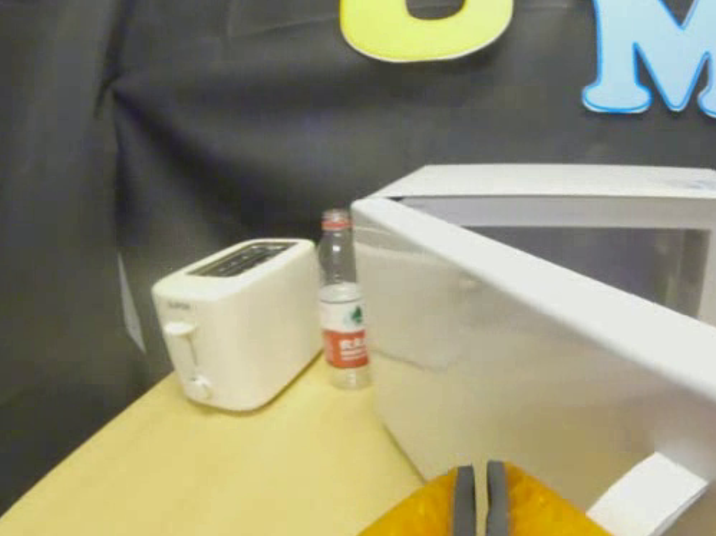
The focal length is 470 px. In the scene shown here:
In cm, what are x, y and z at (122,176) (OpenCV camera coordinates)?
(-54.6, -22.4, 92.7)

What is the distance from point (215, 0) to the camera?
0.76 m

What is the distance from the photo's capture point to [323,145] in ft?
2.59

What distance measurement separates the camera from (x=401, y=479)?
1.321ft

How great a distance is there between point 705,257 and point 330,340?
444 mm

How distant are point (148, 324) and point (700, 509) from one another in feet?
3.65

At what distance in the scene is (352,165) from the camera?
0.79 metres

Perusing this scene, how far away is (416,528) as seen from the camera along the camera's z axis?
0.341ft

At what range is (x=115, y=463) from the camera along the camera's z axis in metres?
0.45

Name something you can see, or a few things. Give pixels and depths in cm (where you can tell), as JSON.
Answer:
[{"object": "clear bottle", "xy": [339, 301]}, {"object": "white microwave oven", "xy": [700, 237], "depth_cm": 32.7}, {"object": "white toaster", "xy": [237, 320], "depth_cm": 51.8}]

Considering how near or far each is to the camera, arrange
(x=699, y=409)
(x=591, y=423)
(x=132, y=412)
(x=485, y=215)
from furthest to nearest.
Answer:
(x=132, y=412) > (x=485, y=215) > (x=591, y=423) > (x=699, y=409)

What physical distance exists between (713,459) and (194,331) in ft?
1.70

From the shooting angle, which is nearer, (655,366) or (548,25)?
(655,366)

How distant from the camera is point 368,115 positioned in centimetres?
75.4

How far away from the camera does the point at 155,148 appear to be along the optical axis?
0.88m

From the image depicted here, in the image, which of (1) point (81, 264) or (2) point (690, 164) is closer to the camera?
(2) point (690, 164)

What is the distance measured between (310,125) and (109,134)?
18.66 inches

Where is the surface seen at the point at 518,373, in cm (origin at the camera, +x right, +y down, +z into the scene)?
(6.5, 5.1, 17.8)
